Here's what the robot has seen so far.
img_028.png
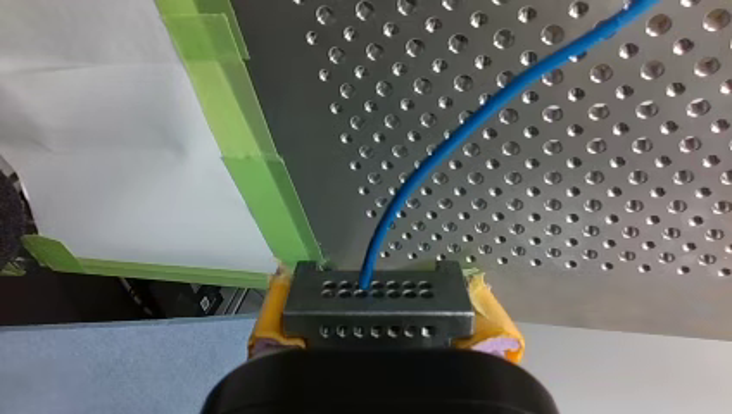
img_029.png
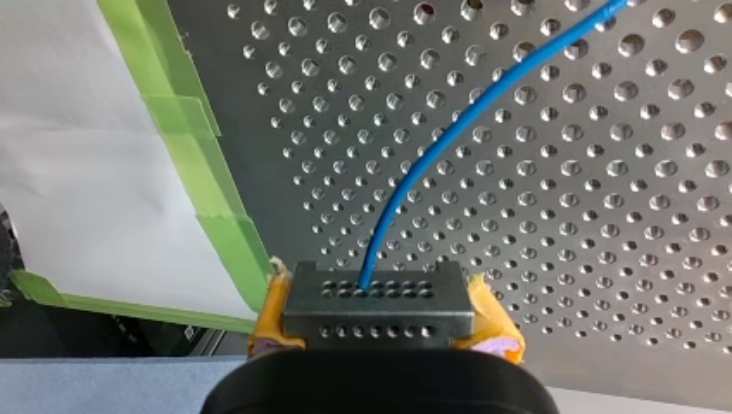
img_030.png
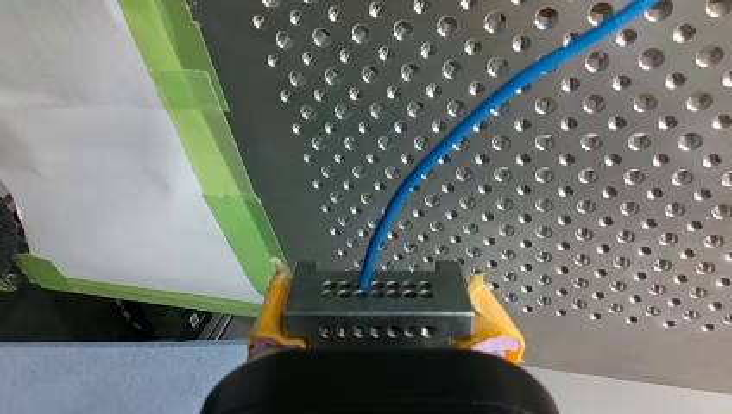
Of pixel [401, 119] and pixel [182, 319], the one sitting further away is pixel [182, 319].
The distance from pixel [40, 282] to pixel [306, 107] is 43.9 centimeters.
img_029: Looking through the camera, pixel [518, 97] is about 23.6 centimeters away.
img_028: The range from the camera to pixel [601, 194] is 27.8 centimeters.
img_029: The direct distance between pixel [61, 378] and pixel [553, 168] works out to 48.8 centimeters.
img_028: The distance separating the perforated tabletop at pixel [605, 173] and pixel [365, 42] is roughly 13.9 centimeters.
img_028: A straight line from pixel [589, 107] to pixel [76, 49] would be 29.1 centimeters long.
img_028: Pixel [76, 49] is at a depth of 31.2 centimeters.
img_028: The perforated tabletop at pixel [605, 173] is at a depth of 26.7 centimeters.
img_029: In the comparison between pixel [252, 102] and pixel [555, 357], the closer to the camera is pixel [252, 102].
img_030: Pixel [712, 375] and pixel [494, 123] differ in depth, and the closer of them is pixel [494, 123].
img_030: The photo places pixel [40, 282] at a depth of 55.7 centimeters.
